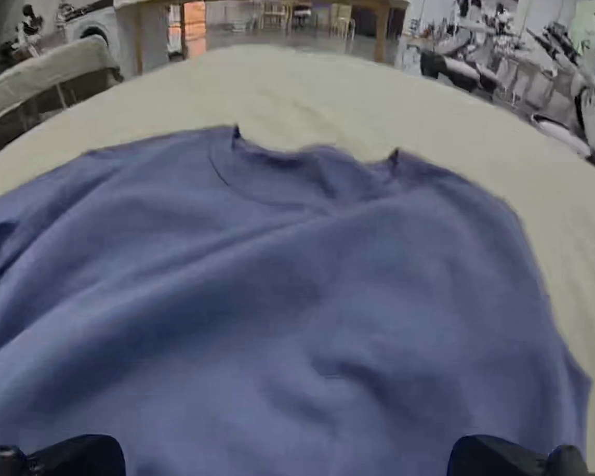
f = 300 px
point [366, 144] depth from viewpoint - 0.296 m
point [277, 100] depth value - 0.389 m
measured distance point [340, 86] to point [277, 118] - 0.221 m
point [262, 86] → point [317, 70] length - 0.193 m
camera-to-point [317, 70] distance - 0.575 m
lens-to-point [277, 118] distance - 0.333 m
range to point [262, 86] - 0.450 m
